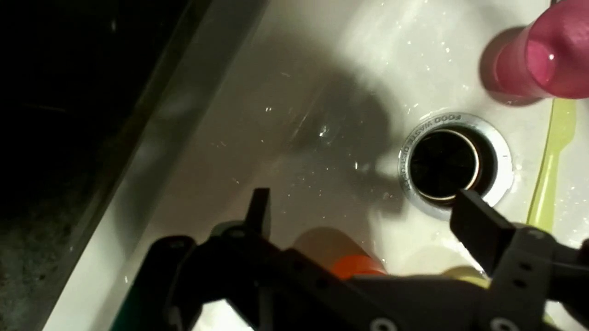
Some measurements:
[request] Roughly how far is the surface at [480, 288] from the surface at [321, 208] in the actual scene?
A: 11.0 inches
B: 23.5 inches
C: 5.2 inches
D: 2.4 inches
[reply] A: 11.0 inches
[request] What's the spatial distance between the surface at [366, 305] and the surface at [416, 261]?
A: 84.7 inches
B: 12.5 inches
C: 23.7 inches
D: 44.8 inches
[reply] B: 12.5 inches
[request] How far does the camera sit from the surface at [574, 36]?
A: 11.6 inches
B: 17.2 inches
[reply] A: 11.6 inches
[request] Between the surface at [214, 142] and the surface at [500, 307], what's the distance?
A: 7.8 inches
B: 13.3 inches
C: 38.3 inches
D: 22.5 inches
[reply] B: 13.3 inches
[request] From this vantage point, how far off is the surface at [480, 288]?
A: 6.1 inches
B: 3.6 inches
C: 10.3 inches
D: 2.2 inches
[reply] B: 3.6 inches
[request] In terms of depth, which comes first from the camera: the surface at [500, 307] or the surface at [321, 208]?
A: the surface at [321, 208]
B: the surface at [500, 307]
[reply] B: the surface at [500, 307]
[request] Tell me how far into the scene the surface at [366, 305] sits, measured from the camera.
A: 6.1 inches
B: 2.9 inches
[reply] B: 2.9 inches
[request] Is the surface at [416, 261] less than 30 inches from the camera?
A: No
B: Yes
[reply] B: Yes
